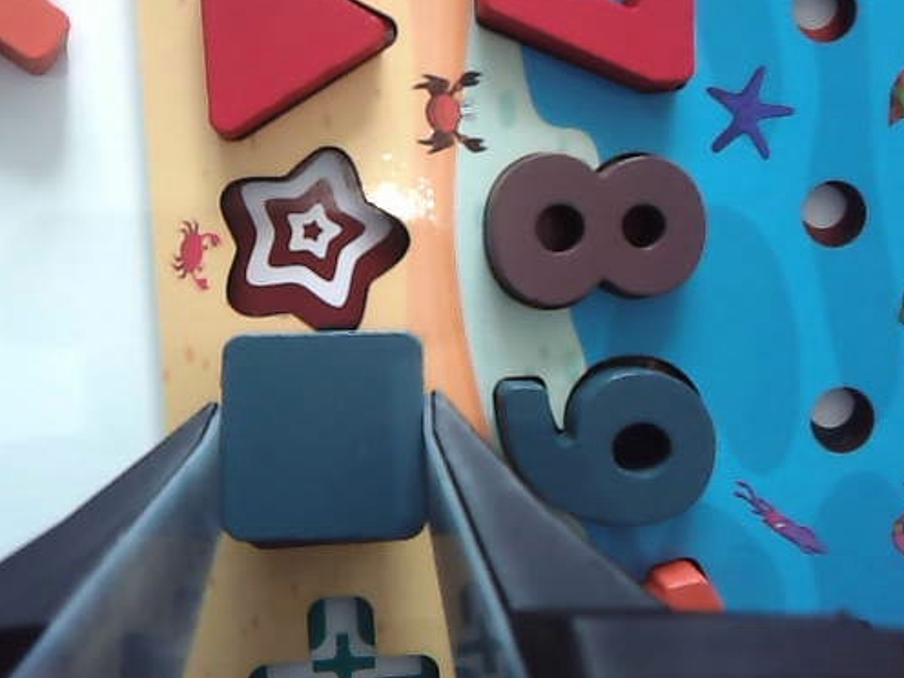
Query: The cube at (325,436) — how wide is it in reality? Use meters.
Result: 0.028 meters
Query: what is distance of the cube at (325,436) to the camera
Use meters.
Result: 0.114 meters
